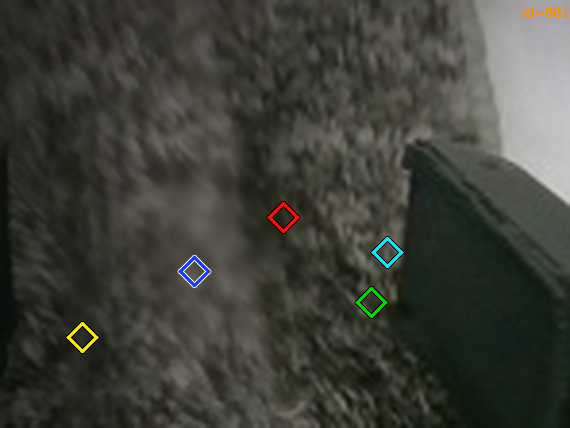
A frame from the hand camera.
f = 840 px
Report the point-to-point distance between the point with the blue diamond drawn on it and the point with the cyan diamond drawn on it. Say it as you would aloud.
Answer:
Thirty millimetres
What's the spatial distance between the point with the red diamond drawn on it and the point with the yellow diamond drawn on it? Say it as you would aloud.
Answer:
Forty millimetres
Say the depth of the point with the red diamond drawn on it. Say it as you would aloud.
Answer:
One hundred thirty-five millimetres
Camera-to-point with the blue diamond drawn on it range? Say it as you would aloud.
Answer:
One hundred eight millimetres
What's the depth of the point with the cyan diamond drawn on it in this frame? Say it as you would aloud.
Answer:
One hundred twenty-four millimetres
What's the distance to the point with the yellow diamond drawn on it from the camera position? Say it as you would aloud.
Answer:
One hundred nine millimetres
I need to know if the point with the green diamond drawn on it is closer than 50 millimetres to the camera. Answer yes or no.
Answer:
No
